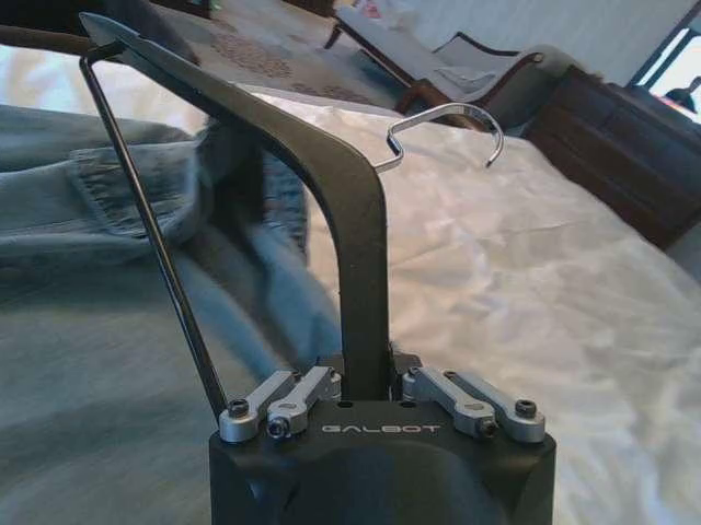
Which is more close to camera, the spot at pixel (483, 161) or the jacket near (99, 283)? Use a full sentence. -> In the comparison between the spot at pixel (483, 161) and the jacket near (99, 283), the closer to the camera is the jacket near (99, 283).
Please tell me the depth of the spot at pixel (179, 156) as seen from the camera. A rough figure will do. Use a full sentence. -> The range from the camera to the spot at pixel (179, 156) is 0.43 m.
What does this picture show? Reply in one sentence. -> My gripper is at a dark clothes hanger with a metal hook, above a pale bed-like surface with blue denim clothing on it.
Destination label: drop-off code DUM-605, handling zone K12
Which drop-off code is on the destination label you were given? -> DUM-605
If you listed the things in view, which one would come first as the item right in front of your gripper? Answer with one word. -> Hanger
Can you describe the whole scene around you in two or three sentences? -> I'm looking over a wrinkled, pale fabric surface with a blue denim garment lying on the left and a dark hanger in front of my gripper. In the background there is a cushioned seat with a curved wooden frame, along with dark wooden furniture. A patterned floor and a bright area at the upper right are also visible.
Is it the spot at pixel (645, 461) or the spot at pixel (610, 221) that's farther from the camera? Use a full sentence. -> Of the spot at pixel (645, 461) and the spot at pixel (610, 221), the one sitting further away is the spot at pixel (610, 221).
